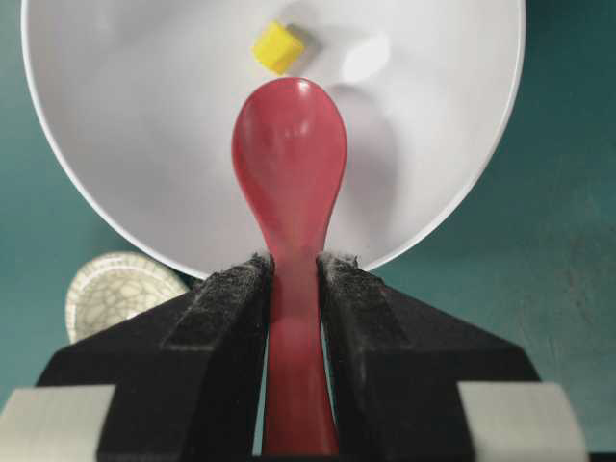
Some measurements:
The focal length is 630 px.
bowl visible:
Yep
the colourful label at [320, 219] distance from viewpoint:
Not visible
pixel of the spoon:
[290, 155]
point [453, 275]–the yellow block at [277, 46] distance:
0.11m
point [363, 220] ↔ point [14, 135] distance:
0.17m
point [496, 421] depth estimate:
0.07m
